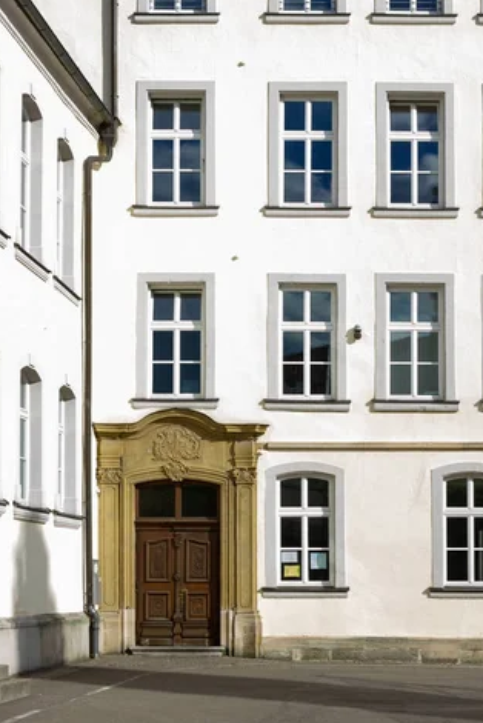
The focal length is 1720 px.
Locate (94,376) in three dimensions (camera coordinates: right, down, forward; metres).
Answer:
(-2.29, 0.23, 26.79)

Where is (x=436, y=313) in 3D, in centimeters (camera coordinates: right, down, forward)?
(311, -77, 2741)

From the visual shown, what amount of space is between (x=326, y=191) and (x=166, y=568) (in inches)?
258

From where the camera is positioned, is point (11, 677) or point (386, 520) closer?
point (11, 677)

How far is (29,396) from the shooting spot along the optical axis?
77.4 feet

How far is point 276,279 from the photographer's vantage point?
27132 mm

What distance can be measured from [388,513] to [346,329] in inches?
116

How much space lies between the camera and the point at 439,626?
1043 inches

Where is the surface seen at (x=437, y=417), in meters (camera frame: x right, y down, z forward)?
(3.08, 0.88, 26.95)

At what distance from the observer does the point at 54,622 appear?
23.5 meters

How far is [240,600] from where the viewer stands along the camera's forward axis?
87.3ft

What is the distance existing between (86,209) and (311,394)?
14.9 ft

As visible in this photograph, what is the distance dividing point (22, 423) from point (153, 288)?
481 centimetres

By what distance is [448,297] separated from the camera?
89.0 feet

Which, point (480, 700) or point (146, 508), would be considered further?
point (146, 508)

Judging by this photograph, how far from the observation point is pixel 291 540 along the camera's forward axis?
2693 centimetres

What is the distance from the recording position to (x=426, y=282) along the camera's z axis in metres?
27.2

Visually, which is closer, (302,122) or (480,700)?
(480,700)

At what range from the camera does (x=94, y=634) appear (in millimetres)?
25918

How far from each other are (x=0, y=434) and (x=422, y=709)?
268 inches

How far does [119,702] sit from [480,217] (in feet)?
41.2
